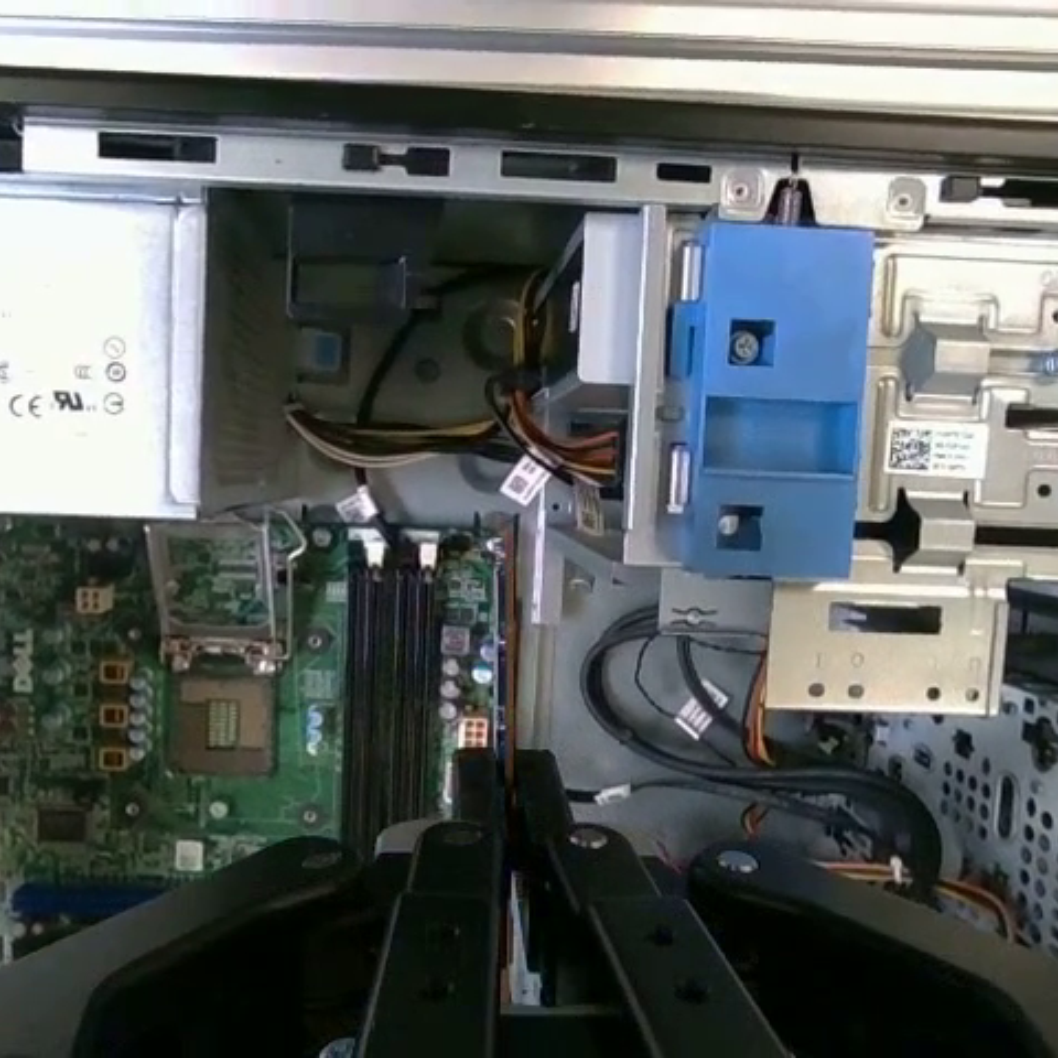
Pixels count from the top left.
**Question:** How broad is the blue bracket at (x=768, y=351)? In cm, please. Round it.
**Answer:** 4

**Question:** Tell me how long the blue bracket at (x=768, y=351) is, end to end. In cm, please. Round it.
**Answer:** 8

**Question:** Find the distance between the blue bracket at (x=768, y=351) and the camera. In cm, please. Round it.
**Answer:** 21

